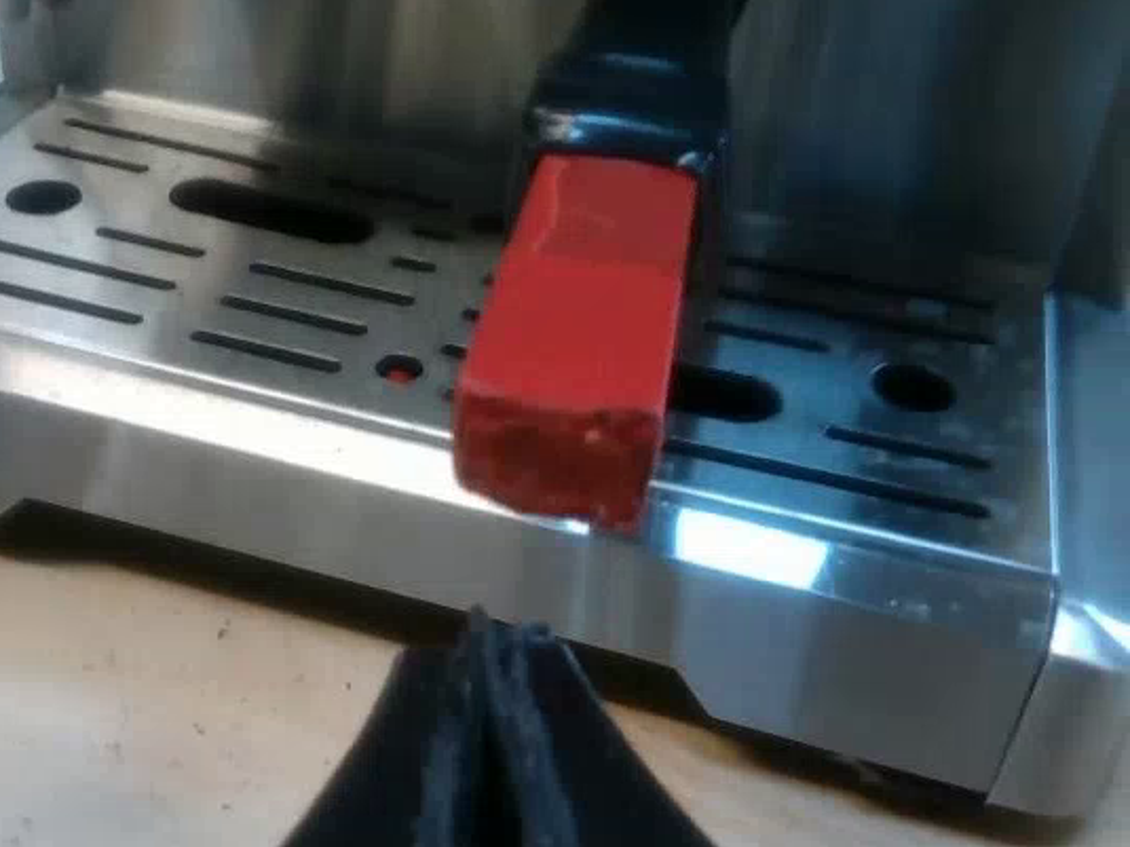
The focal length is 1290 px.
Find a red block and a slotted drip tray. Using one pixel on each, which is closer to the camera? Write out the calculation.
Red block: at (565, 381), depth ≈ 13.3 cm
Slotted drip tray: at (864, 402), depth ≈ 28.5 cm
Depths: 13.3 < 28.5
Answer: red block
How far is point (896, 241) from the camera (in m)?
0.332
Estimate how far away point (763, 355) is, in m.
0.297
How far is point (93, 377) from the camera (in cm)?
28.6
